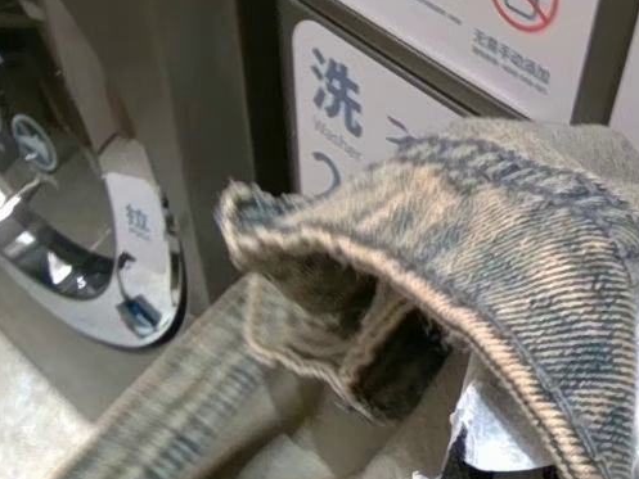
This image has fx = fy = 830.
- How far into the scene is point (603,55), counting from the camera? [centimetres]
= 27.7
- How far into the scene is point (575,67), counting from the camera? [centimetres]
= 28.9
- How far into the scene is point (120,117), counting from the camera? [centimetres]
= 64.8
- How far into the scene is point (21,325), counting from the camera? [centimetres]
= 119.5
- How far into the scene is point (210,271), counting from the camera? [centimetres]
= 68.4
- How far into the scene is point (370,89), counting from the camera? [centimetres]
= 39.3
